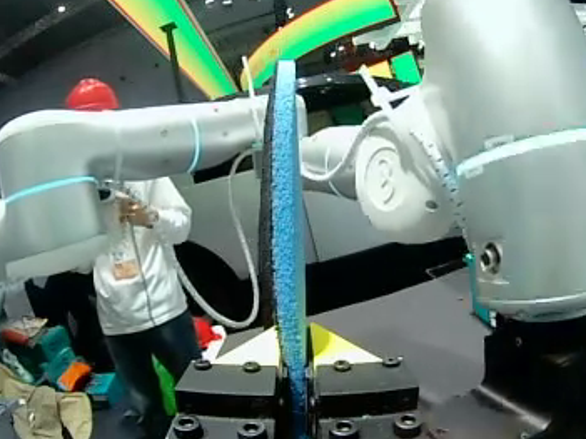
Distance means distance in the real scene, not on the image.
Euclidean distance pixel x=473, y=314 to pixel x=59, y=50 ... 8039 millimetres
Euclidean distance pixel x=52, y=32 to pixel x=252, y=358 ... 7651 millimetres
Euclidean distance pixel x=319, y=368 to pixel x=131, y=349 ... 1341 millimetres
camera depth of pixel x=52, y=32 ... 4979 millimetres
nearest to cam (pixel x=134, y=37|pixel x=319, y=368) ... Pixel x=319, y=368
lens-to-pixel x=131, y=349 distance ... 1187 millimetres
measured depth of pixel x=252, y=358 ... 98 millimetres
